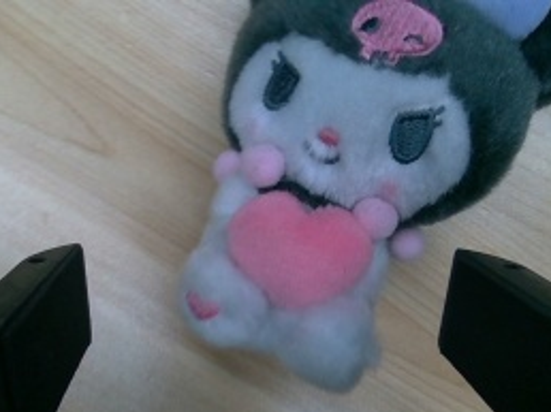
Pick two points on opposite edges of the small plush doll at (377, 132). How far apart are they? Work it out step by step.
Actual size ≈ 6.7 cm
Endpoints: (242, 29), (471, 204)
Apparent size = √((471 − 242)² + (204 − 29)²) = 288 px
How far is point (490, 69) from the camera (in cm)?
9.4
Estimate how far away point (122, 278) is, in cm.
15.1
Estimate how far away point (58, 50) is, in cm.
14.2
